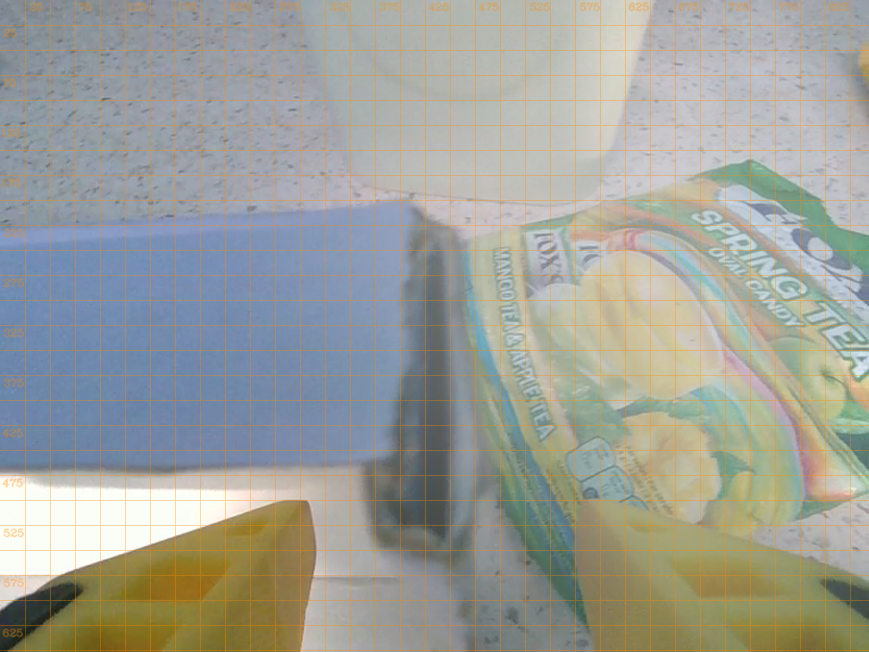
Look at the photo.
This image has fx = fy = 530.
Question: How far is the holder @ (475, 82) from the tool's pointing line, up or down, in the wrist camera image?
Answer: 6.9cm up

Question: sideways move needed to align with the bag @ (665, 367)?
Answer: 6.1cm right

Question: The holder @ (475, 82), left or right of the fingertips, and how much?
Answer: 1.1cm right

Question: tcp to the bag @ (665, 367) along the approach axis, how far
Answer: 5.7cm

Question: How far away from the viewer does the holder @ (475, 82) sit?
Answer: 18.0cm

